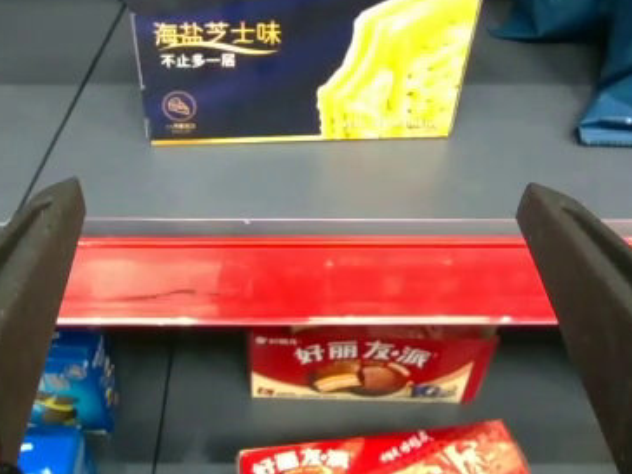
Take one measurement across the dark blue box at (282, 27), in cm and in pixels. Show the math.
Physical size ≈ 17.5 cm
Edge pixels: (135, 31), (476, 22)
Apparent size = √((476 − 135)² + (31 − 22)²) = 341 px
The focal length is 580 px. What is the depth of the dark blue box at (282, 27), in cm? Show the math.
Depth = focal length × physical size / apparent size = 580 × 17.5 / 341 = 29.8 cm
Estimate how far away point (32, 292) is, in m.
0.10
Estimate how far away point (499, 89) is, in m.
0.36
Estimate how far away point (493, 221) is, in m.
0.26
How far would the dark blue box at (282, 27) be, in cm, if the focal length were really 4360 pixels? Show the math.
Depth = focal length × physical size / apparent size = 4360 × 17.5 / 341 = 223.8 cm
